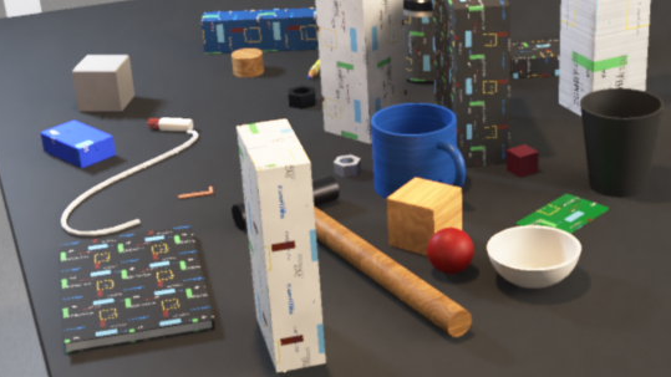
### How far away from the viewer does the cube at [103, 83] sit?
1.55 meters, roughly.

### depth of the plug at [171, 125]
About 1.49 meters.

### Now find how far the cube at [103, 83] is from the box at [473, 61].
Just about 0.49 meters.

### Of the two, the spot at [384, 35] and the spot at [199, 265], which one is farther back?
I'd go with the spot at [384, 35].

